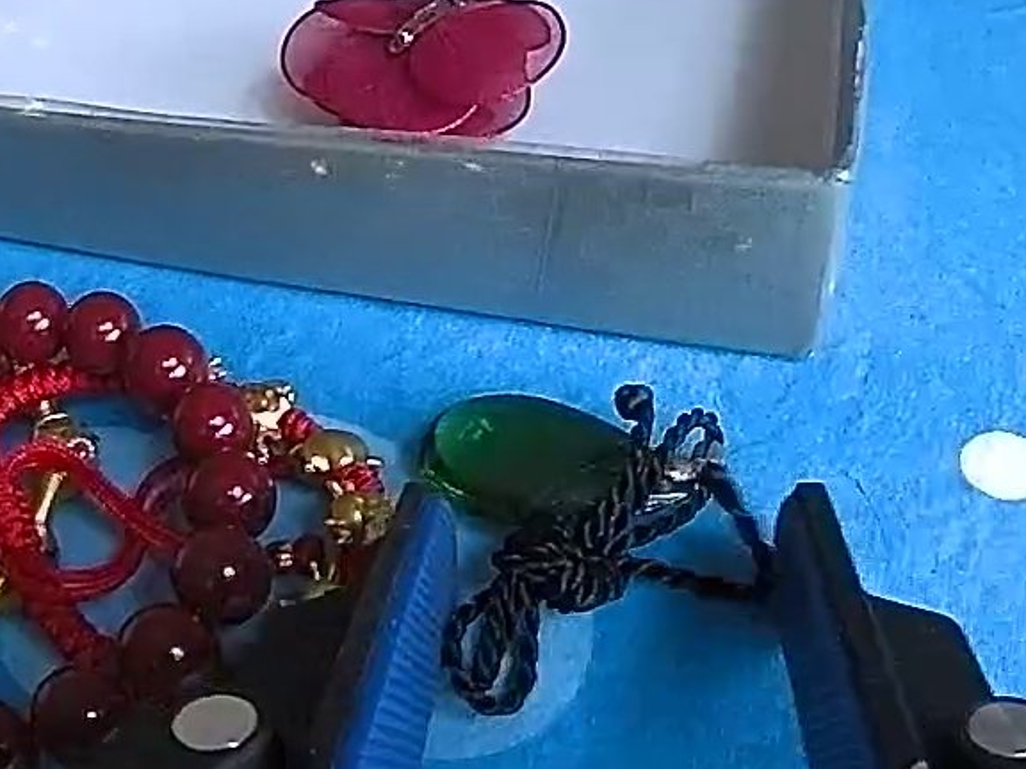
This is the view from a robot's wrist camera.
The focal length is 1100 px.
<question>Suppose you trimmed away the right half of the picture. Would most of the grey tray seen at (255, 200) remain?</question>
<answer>yes</answer>
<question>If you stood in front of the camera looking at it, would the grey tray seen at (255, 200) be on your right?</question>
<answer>yes</answer>
